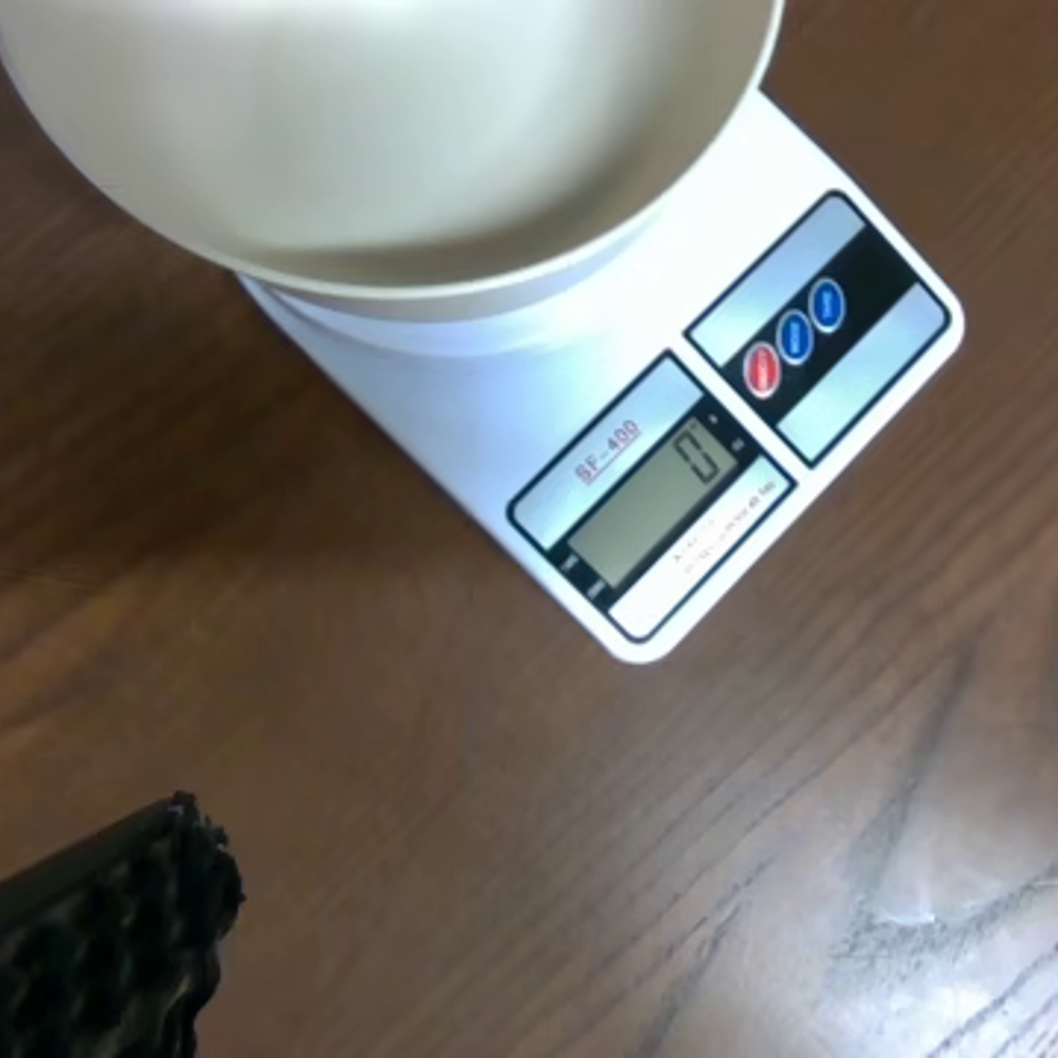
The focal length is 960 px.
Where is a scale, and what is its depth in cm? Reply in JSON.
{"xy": [633, 415], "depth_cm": 27.4}
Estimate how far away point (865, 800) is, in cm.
28.7
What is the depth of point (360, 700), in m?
0.276
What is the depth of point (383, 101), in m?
0.254
